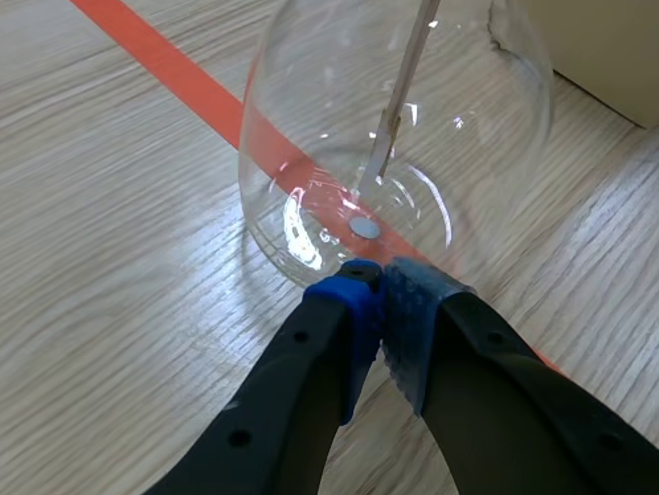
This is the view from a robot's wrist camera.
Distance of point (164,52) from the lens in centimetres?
It's 24.8 cm away.
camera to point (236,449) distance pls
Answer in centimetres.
That's 7.2 cm.
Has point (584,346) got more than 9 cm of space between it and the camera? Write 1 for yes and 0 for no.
1
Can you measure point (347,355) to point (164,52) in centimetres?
My estimate is 19.3 cm.
